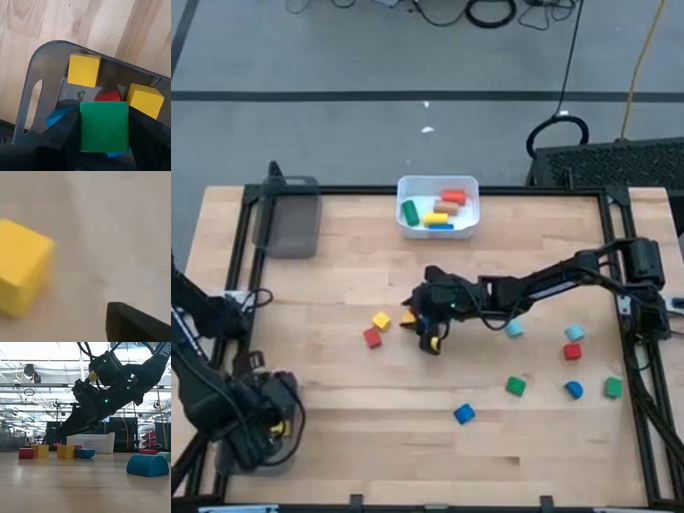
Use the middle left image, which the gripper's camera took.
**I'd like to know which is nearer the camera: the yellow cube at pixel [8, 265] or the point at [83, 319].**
The yellow cube at pixel [8, 265].

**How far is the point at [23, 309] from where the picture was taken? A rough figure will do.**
0.16 m.

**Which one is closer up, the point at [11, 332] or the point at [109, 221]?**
The point at [11, 332].

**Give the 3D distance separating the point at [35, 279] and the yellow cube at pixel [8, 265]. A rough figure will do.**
0.02 m.

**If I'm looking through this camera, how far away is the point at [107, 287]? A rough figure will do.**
0.19 m.

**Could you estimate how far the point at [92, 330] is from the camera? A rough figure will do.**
0.17 m.

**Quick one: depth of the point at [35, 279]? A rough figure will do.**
0.16 m.

